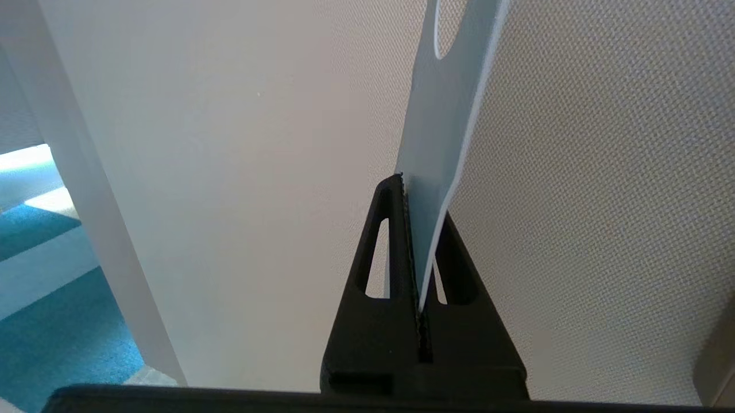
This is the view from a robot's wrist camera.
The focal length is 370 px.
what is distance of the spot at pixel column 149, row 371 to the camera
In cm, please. 112.3 cm
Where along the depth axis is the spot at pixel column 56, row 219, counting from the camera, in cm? 197.4 cm
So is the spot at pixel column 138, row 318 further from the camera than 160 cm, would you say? No
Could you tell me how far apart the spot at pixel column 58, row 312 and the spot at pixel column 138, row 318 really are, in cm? 63.7 cm
